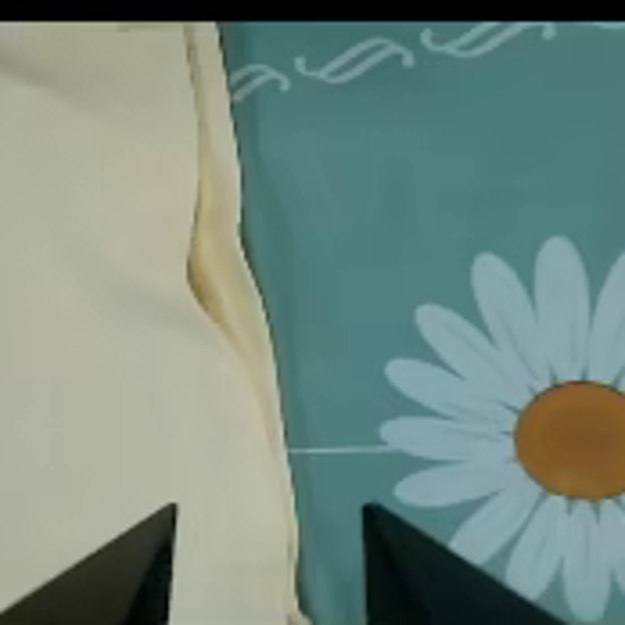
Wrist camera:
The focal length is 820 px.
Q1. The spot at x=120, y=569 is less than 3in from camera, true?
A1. No

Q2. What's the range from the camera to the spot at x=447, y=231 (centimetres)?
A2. 23.8cm

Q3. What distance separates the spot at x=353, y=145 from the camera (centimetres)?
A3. 23.8cm

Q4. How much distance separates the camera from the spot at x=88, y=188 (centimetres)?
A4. 26.6cm

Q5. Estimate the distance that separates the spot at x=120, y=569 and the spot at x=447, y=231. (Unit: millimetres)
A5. 136mm

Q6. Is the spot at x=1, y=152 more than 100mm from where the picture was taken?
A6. Yes

